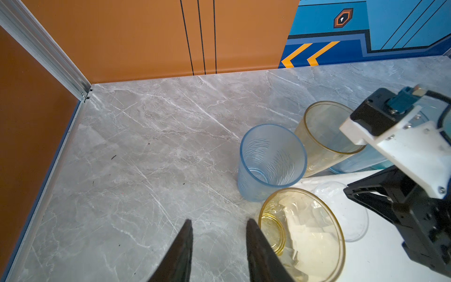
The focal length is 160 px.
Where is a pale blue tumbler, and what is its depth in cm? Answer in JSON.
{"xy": [273, 154], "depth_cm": 26.7}
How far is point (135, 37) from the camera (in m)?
0.400
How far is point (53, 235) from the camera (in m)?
0.282
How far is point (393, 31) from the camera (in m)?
0.457
